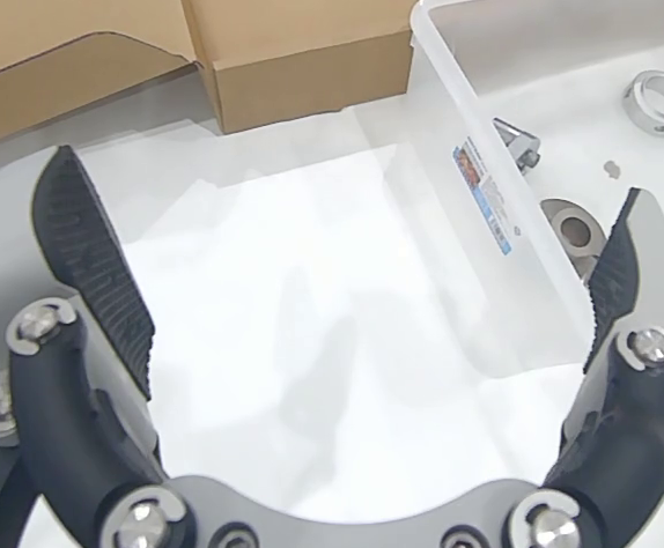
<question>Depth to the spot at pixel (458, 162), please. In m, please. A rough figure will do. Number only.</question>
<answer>0.28</answer>
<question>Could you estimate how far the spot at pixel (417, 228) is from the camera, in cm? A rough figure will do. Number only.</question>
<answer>33</answer>
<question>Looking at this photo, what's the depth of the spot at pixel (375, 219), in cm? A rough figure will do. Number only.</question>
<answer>33</answer>
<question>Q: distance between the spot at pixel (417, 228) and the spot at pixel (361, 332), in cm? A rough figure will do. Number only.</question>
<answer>7</answer>
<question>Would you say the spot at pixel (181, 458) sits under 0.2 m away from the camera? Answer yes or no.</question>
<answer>no</answer>
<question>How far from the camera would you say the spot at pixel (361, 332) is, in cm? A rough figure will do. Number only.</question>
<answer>31</answer>
